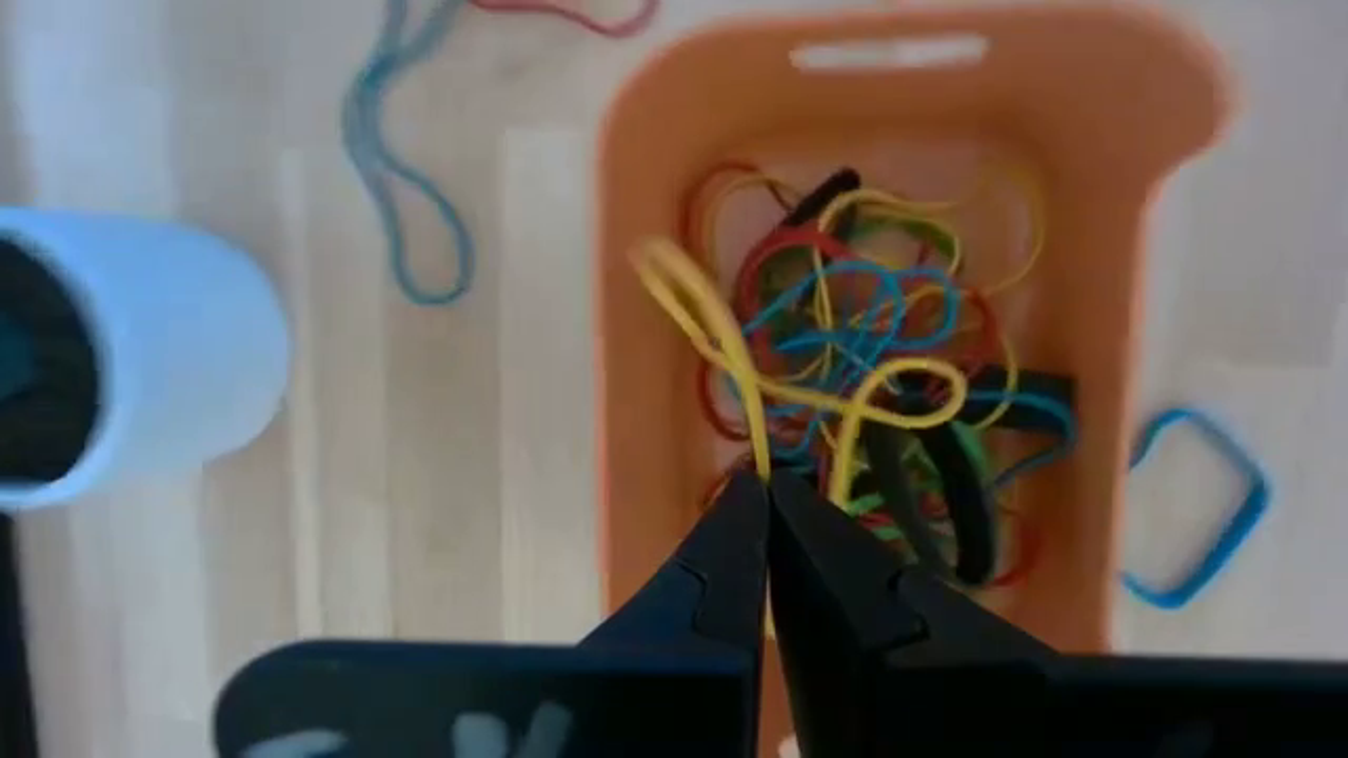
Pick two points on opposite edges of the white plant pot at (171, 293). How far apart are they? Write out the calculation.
Physical size ≈ 9.0 cm
Edge pixels: (145, 222), (145, 472)
Apparent size = 472 - 222 = 250 px
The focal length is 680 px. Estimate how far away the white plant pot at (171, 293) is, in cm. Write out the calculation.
Depth = focal length · physical size / apparent size = 680 · 9.0 / 250 = 24.5 cm
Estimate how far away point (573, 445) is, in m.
0.264
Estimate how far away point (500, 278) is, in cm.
26.0
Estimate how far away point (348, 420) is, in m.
0.279
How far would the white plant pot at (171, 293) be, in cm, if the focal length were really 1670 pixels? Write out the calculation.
Depth = focal length · physical size / apparent size = 1670 · 9.0 / 250 = 60.1 cm
